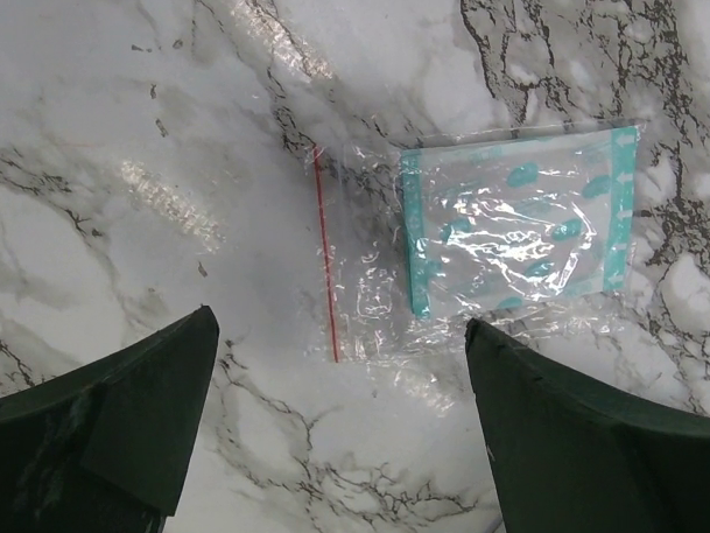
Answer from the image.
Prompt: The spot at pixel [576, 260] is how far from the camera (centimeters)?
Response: Roughly 18.6 centimeters from the viewpoint.

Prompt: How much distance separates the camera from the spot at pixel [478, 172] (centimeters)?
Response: The spot at pixel [478, 172] sits about 17.2 centimeters away.

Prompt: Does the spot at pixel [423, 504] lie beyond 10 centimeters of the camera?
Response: Yes.

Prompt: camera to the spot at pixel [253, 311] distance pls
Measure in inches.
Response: I'd say 7.3 inches.

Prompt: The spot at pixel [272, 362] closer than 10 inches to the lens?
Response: Yes.

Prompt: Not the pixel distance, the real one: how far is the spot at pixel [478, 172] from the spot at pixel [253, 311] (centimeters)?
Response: About 10.4 centimeters, straight-line.

